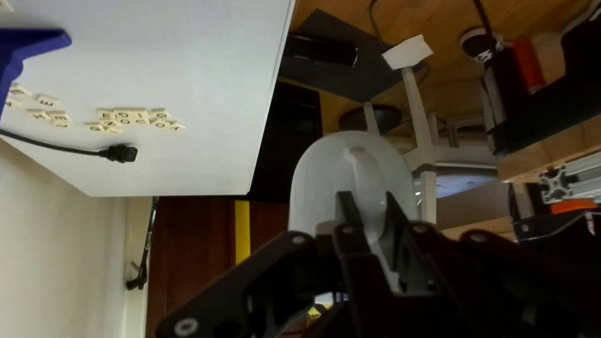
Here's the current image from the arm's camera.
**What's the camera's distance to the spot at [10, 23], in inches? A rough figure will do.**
About 11 in from the camera.

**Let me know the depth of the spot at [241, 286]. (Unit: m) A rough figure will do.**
It's about 0.10 m away.

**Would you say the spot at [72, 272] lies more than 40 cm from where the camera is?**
yes

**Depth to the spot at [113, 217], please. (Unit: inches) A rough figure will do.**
46 in or so.

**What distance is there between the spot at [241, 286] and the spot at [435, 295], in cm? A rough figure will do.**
Around 5 cm.

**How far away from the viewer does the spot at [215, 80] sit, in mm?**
Roughly 376 mm.

